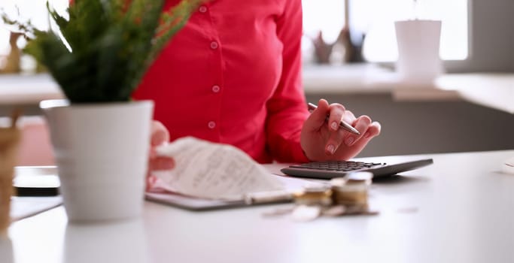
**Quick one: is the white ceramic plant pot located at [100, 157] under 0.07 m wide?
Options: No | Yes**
No

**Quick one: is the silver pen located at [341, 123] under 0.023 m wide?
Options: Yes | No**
Yes

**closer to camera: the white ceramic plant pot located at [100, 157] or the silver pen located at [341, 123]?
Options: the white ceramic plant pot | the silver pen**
the white ceramic plant pot

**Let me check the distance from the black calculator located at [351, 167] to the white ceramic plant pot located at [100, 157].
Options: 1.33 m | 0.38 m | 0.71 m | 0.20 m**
0.38 m

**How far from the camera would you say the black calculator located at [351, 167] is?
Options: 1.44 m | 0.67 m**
1.44 m

